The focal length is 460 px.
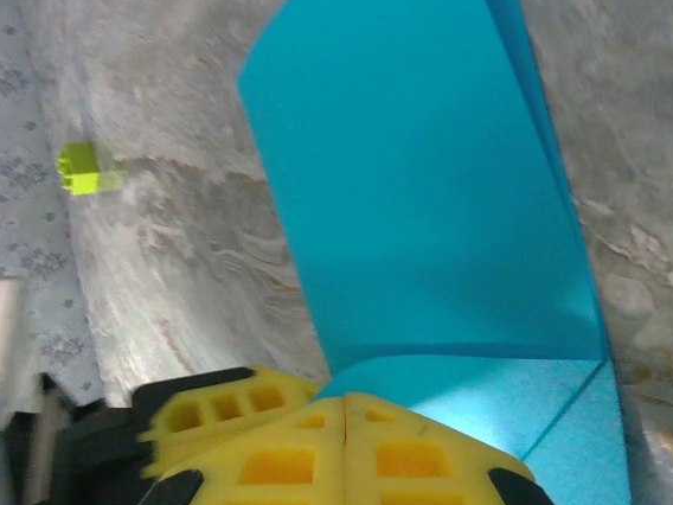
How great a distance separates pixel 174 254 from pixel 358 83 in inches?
7.47

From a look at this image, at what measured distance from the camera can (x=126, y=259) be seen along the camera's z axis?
0.369 metres

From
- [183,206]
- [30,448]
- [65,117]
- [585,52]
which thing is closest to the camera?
[585,52]

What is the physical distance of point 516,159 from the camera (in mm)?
92

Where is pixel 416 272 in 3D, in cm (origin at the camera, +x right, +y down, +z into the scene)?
(2.1, 0.5, 11.9)

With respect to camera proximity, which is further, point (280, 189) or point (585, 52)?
point (280, 189)

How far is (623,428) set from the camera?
8.9cm

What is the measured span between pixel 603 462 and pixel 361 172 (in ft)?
0.283

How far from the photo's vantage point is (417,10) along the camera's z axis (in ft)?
0.329

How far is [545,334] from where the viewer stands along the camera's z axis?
0.095m

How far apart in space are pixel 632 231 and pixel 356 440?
6.0 cm

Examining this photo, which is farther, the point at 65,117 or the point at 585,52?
the point at 65,117

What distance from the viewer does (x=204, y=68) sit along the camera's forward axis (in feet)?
0.645

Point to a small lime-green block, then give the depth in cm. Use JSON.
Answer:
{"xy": [79, 168], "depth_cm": 37.6}

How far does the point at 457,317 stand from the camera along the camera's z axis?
0.368 feet

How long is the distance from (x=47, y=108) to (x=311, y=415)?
572 millimetres

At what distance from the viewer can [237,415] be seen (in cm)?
14.6

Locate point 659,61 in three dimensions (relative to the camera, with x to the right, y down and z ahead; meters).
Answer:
(0.052, -0.031, 0.072)
